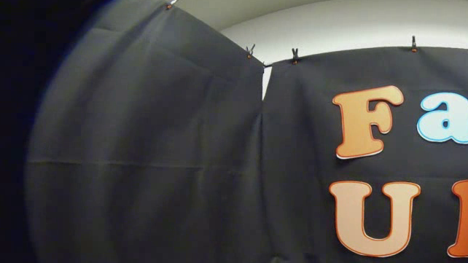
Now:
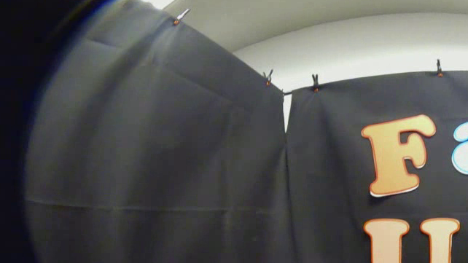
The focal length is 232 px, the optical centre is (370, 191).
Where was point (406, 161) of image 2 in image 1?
[372, 126]
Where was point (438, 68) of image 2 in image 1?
[413, 44]
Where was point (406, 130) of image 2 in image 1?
[375, 98]
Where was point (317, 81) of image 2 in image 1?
[296, 54]
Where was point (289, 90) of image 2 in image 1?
[270, 63]
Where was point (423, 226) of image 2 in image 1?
[385, 189]
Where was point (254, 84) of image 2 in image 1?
[236, 58]
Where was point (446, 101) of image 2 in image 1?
[416, 74]
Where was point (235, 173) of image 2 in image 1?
[211, 135]
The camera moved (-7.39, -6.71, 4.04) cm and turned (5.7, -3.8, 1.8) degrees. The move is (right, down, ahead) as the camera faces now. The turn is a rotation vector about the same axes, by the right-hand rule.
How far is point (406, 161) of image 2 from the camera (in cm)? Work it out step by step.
Match in image 1: (372, 126)
Lens distortion: too large to triangulate
Estimated depth ≈ 85.2 cm
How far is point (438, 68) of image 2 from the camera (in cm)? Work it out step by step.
Match in image 1: (413, 44)
Lens distortion: too large to triangulate
Estimated depth ≈ 88.6 cm
